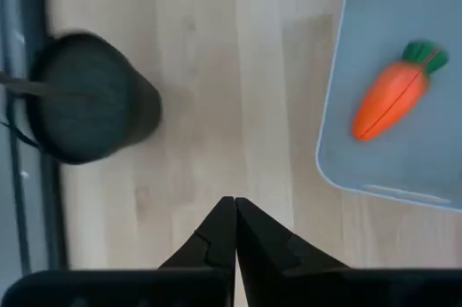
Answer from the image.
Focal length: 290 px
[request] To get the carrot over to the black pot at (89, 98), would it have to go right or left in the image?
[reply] left
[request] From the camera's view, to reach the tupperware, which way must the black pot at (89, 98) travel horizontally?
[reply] right
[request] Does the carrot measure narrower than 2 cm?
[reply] no
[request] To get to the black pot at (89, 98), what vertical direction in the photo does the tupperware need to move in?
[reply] up
